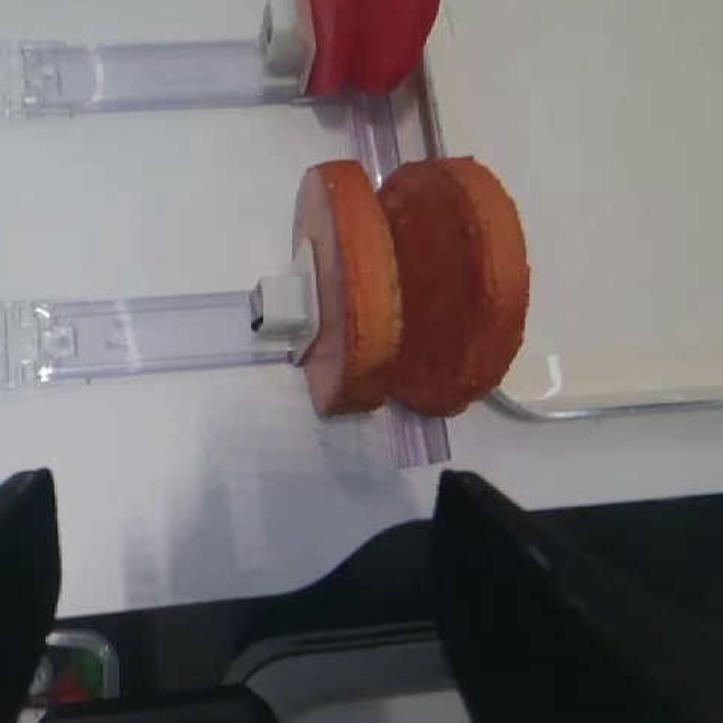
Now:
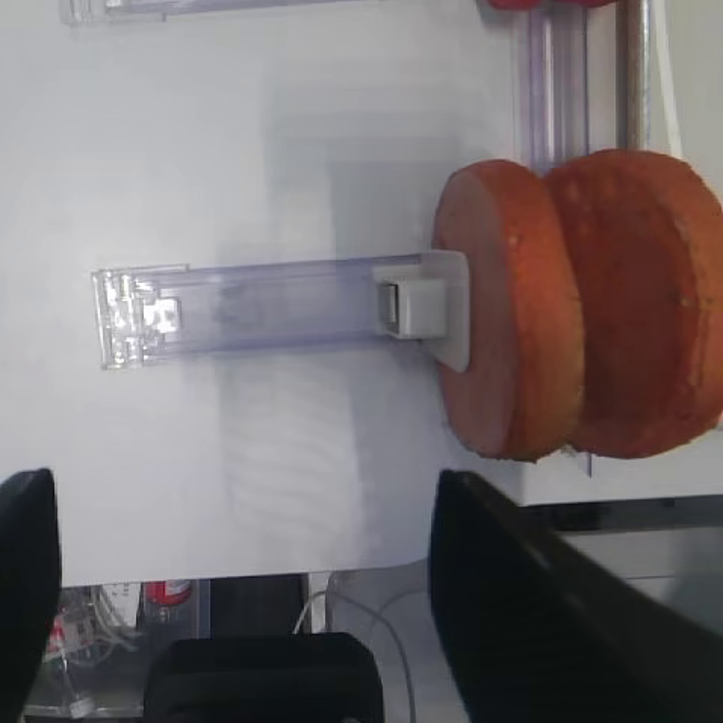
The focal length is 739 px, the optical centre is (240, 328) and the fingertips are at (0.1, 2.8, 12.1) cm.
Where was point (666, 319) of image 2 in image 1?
[462, 251]
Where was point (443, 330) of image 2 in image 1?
[301, 316]
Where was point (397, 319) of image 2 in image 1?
[261, 313]
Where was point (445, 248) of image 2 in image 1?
[297, 252]
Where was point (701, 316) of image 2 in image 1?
[484, 236]
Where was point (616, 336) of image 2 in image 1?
[429, 292]
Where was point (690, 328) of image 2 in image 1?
[479, 248]
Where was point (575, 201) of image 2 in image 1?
[394, 207]
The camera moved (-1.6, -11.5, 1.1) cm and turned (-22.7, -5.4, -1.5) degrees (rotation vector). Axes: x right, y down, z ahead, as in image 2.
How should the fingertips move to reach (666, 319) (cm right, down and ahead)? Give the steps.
Match in image 1: (462, 251)
Lens distortion: small
Corrected for the turn = (462, 251) rotated by (22.7, 5.4, 1.5) degrees = (584, -77)
Parallax in y = -77 - 319 = -396 px
Pixels from centre = -77 - 328 = -405 px
Depth = (focal length * move down - pixels from centre * move ahead) / parallax = (739 * (-11.5) - (-405) * 1.1) / (-396) = (-8498.5 - (-445.5)) / (-396) = -8053 / (-396) = 20.3 cm
Right of the camera = (x - centre x) * depth / focal length = (666 - 240) * 20.3 / 739 = 11.7 cm
Down from the camera = (y - centre y) * depth / focal length = (319 - 328) * 20.3 / 739 = -0.2 cm
Offset = (right, down, depth) - fingertips = (11.7, -0.2, 20.3) - (0.1, 2.8, 12.1) = (11.6, -3.0, 8.2) cm
Between the fingers? no
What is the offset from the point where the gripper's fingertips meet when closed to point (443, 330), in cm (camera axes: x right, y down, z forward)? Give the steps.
Match in image 1: (301, 316)
Lens distortion: small
Corrected for the turn = (301, 316) rotated by (22.7, 5.4, 1.5) degrees = (386, 5)
Parallax in y = 5 - 330 = -325 px
Pixels from centre = 5 - 328 = -323 px
Depth = (focal length * move down - pixels from centre * move ahead) / parallax = (739 * (-11.5) - (-323) * 1.1) / (-325) = (-8498.5 - (-355.3)) / (-325) = -8143.2 / (-325) = 25.1 cm
Right of the camera = (x - centre x) * depth / focal length = (443 - 240) * 25.1 / 739 = 6.9 cm
Down from the camera = (y - centre y) * depth / focal length = (330 - 328) * 25.1 / 739 = 0.1 cm
Offset = (right, down, depth) - fingertips = (6.9, 0.1, 25.1) - (0.1, 2.8, 12.1) = (6.8, -2.7, 13.0) cm
Between the fingers? no
